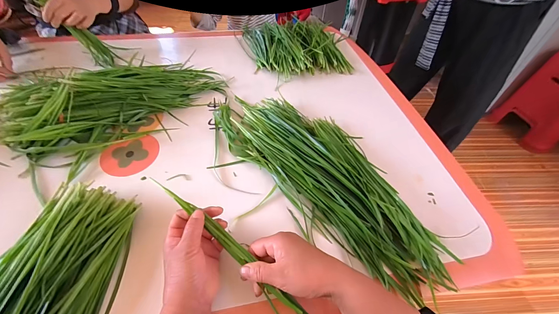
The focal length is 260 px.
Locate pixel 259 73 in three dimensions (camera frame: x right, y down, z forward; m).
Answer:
(-0.049, -0.208, 0.638)

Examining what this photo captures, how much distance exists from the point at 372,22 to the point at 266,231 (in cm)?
164.7

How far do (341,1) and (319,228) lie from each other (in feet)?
6.156

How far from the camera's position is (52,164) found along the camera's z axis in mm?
431

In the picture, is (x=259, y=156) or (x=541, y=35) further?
(x=541, y=35)

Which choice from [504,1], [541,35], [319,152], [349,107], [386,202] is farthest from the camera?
[541,35]

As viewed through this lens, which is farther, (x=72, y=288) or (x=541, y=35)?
(x=541, y=35)

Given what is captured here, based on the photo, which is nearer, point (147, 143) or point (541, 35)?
point (147, 143)

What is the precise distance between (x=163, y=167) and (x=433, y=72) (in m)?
1.099

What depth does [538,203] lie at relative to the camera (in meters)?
1.362

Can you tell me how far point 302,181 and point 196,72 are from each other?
15.39 inches

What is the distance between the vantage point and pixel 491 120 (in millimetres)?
1565

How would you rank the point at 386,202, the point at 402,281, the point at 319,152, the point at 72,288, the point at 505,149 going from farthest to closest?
the point at 505,149 > the point at 319,152 > the point at 386,202 > the point at 402,281 > the point at 72,288

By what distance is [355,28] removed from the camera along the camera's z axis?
1960 mm

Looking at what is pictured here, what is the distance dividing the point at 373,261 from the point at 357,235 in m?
0.039

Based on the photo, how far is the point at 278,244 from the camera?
0.963ft

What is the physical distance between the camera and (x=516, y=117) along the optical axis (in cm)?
146.1

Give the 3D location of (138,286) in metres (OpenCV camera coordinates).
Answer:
(-0.178, 0.163, 0.325)

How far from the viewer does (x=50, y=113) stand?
1.405 ft

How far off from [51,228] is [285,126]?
353mm

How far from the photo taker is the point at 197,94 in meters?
0.563

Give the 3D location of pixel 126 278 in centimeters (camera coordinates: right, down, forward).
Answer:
(-19.6, 15.5, 32.9)

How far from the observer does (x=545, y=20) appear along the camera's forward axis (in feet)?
4.137
